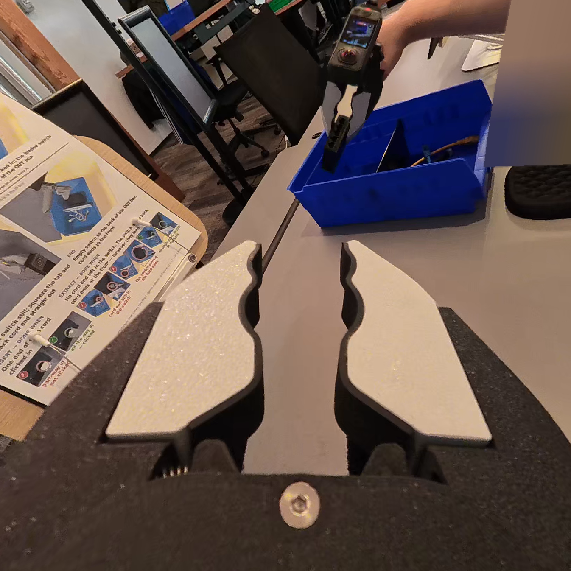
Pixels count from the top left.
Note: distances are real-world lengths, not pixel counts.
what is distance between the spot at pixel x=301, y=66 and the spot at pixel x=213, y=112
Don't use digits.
five hundred seventy-five millimetres
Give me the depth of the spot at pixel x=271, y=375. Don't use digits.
four hundred seventy-one millimetres
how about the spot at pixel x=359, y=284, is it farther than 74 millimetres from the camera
yes
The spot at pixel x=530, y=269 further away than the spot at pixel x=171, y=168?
no
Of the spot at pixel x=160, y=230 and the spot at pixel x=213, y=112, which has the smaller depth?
the spot at pixel x=160, y=230
